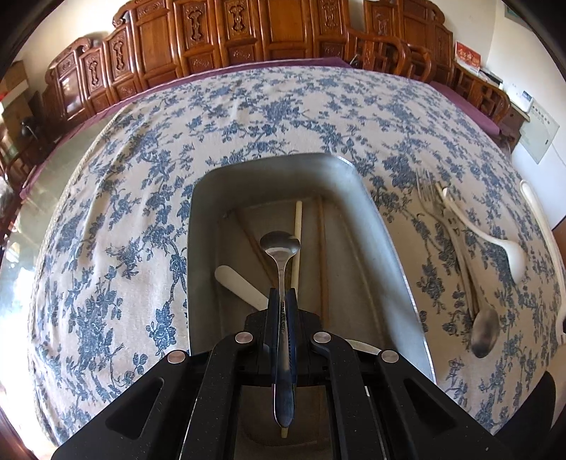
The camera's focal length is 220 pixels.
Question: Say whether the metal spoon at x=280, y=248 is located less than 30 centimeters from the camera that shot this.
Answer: Yep

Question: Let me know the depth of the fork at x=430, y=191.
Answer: 21.2 centimeters

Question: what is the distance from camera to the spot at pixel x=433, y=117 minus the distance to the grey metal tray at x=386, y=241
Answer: 20.1 centimeters

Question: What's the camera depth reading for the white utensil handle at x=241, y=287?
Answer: 15.0 centimeters

